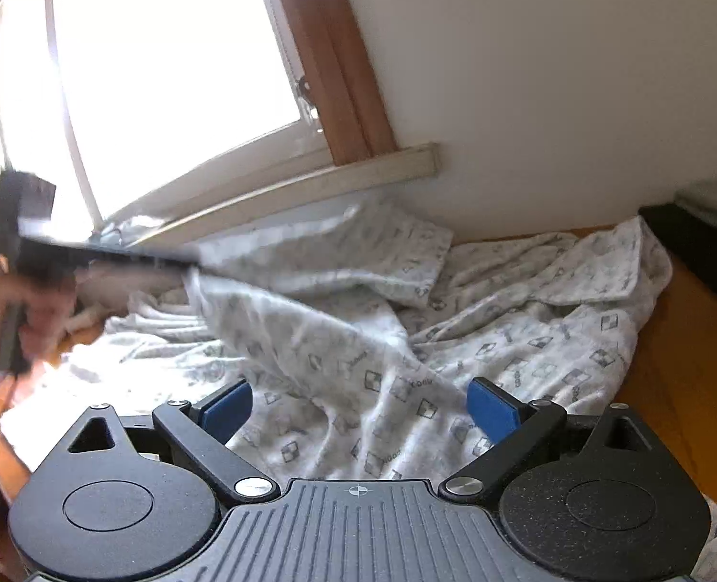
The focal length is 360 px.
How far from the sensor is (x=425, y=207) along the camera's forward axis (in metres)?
0.363

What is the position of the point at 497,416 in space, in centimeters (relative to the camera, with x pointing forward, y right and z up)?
(10.3, 4.4, -4.0)

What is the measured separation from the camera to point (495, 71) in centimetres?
27.6

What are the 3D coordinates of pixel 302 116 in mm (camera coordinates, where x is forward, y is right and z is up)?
(463, -80, 247)

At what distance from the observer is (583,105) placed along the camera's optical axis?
0.262 meters

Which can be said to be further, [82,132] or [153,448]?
[82,132]

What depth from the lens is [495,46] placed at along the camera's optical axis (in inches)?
10.36

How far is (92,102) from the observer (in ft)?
1.850

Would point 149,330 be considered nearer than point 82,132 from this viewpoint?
Yes

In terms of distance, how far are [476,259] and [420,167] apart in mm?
101

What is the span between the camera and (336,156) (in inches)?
14.33

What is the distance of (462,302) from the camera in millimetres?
245

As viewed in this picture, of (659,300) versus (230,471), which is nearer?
(230,471)

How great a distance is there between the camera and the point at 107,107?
56.1 centimetres

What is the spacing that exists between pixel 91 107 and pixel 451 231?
2.708 feet

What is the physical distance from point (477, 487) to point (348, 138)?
35.4 cm

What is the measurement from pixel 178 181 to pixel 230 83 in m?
0.198

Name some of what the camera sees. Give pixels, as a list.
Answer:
- orange tabletop (678, 361)
- white grey-printed cotton garment (400, 361)
